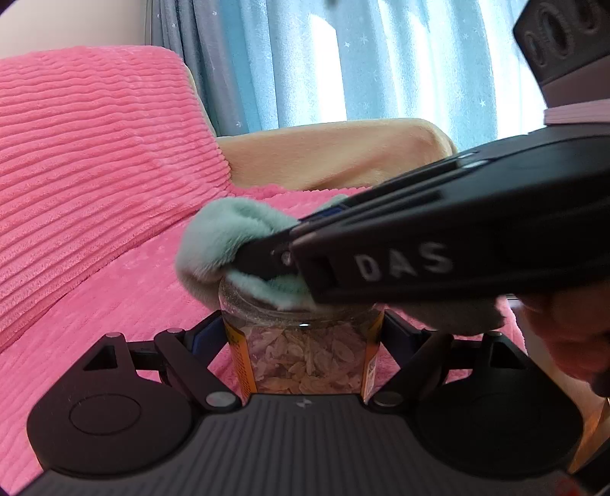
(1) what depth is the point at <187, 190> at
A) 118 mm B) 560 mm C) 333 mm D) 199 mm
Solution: B) 560 mm
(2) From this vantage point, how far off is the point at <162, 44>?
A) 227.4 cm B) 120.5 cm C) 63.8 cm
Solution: C) 63.8 cm
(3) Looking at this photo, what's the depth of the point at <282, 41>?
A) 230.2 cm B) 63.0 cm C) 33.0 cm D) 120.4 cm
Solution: B) 63.0 cm
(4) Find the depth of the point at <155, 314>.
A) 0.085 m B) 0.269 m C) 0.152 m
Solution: B) 0.269 m
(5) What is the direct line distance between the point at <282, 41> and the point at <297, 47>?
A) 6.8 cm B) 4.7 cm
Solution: B) 4.7 cm
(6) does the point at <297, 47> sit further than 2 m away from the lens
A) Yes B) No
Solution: B) No
